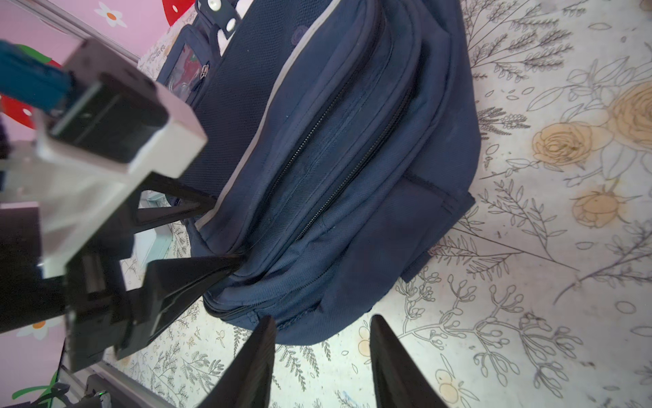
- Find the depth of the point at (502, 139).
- 0.157 m
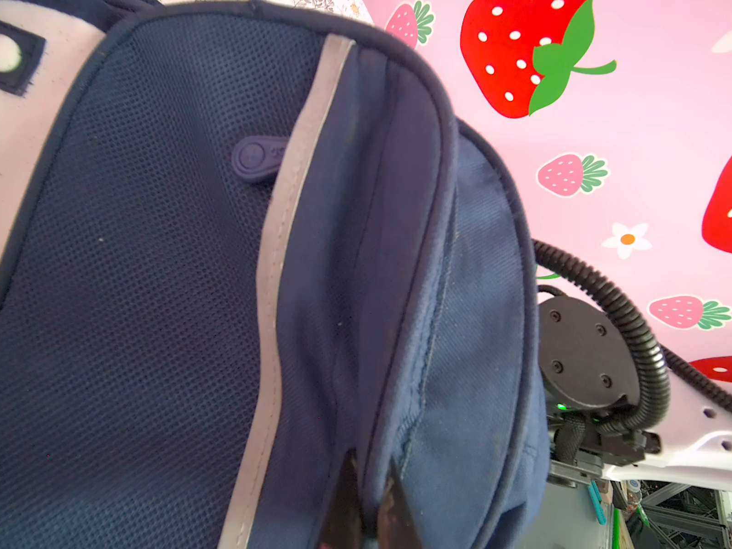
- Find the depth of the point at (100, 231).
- 0.108 m
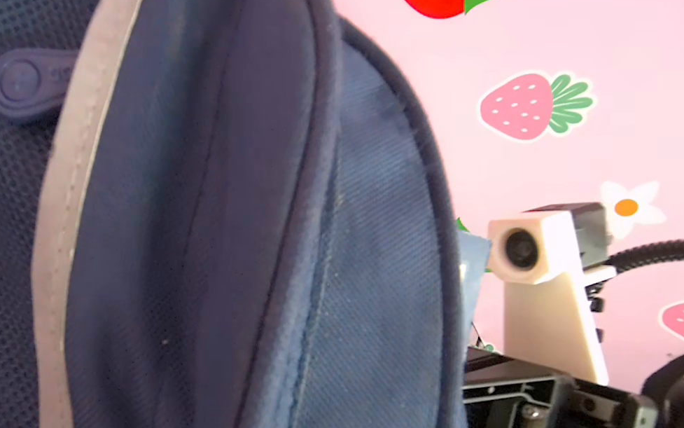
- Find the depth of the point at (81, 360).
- 0.087 m
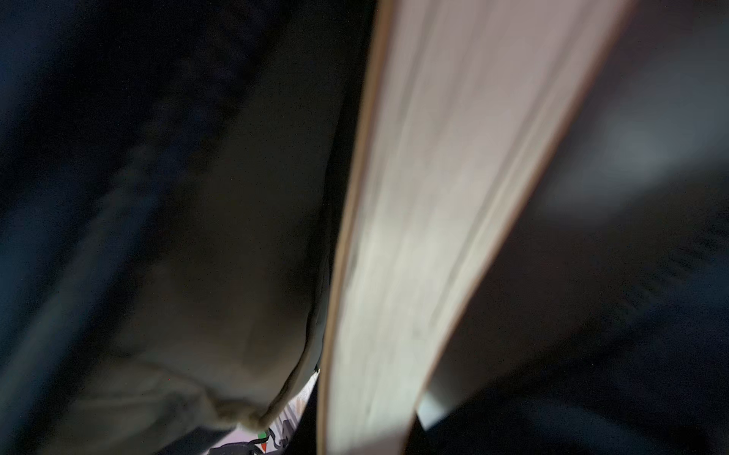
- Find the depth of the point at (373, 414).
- 0.065 m
